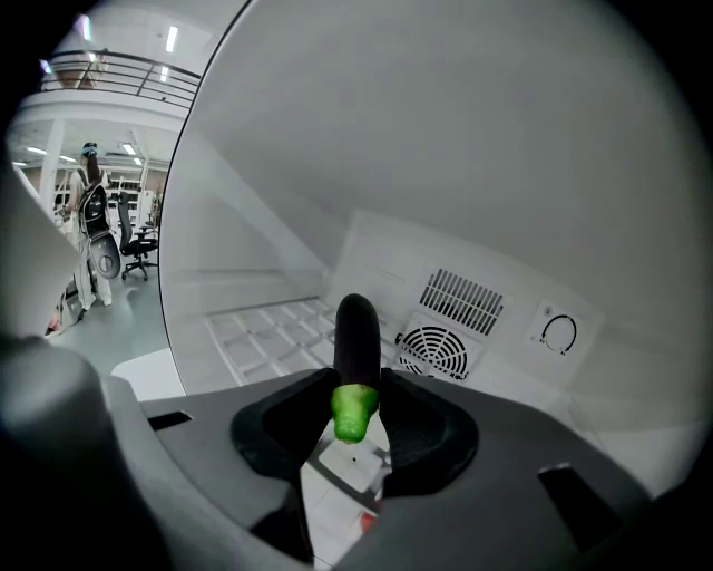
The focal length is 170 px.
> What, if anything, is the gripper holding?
A dark eggplant-like item with a green end
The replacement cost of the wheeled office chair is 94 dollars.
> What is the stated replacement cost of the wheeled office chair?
94 dollars
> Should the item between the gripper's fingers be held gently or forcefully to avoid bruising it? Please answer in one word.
Gently
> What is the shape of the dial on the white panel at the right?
Round
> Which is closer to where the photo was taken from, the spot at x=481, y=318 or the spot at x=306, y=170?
the spot at x=306, y=170
